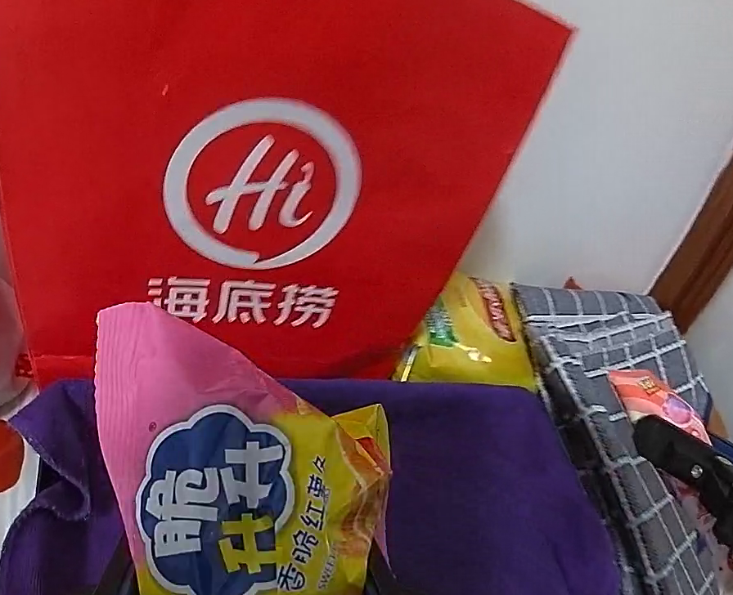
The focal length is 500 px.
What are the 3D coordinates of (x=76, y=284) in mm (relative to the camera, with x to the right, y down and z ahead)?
(-132, -12, 207)

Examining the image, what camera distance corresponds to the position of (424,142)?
0.713ft

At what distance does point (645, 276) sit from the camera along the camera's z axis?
59.8 cm

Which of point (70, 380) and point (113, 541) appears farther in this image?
point (70, 380)

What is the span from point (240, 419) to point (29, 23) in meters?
0.153

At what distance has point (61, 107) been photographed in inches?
6.04

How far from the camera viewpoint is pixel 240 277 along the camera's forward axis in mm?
238

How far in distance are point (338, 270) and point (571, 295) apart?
283 millimetres

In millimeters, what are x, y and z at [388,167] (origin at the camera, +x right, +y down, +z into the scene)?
(12, -59, 222)

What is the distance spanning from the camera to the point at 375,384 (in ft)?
1.022

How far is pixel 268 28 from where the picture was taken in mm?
164

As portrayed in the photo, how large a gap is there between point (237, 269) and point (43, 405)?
12.2cm

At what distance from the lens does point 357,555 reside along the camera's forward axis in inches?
3.58

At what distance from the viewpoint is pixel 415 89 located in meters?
0.198

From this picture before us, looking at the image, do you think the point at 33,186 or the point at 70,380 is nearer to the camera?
the point at 33,186

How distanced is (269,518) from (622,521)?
0.311m

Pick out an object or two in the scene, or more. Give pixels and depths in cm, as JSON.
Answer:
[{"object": "red Haidilao paper bag", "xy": [240, 136], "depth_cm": 19.1}, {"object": "purple cloth", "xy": [486, 504], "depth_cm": 31.0}]

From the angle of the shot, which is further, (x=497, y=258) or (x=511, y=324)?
(x=497, y=258)
